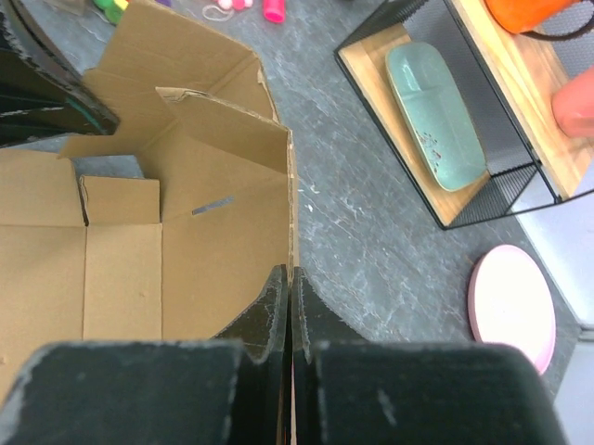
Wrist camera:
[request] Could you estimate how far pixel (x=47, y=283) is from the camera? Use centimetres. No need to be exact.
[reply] 27
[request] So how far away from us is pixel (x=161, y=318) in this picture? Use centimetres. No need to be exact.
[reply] 30
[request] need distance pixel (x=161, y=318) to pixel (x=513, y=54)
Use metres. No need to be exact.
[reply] 0.45
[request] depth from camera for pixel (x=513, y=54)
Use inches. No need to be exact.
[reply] 15
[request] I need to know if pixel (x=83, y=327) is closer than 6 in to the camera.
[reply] no
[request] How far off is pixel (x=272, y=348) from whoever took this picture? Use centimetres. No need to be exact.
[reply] 7
